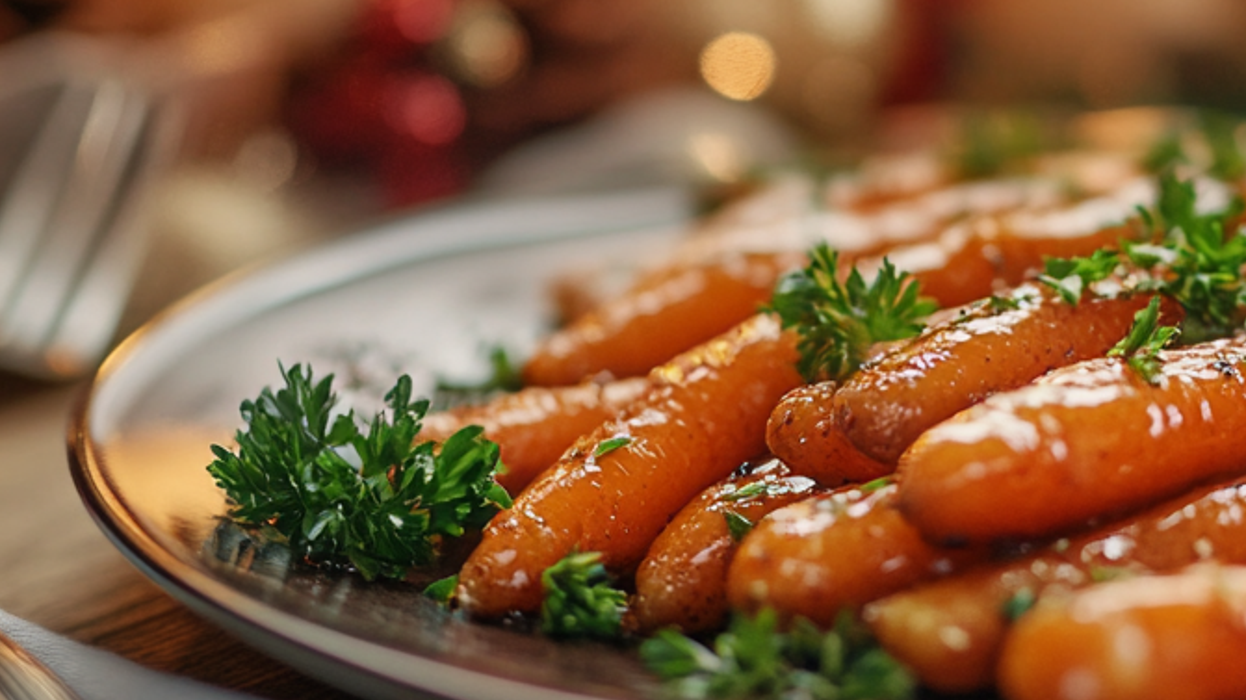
**Could you check which is nearer to the camera, pixel (416, 509) or pixel (56, 277)? Reply in plain English.**
Between pixel (416, 509) and pixel (56, 277), the one closer to the camera is pixel (416, 509).

**Measured from the camera, is pixel (558, 80) farther than pixel (374, 522)? (Y/N)**
Y.

**How far does the parsley sprig near (353, 478) lie from the point of view of this shot? Reply in plain English.**
Measured from the camera, the parsley sprig near (353, 478) is 12.2 inches away.

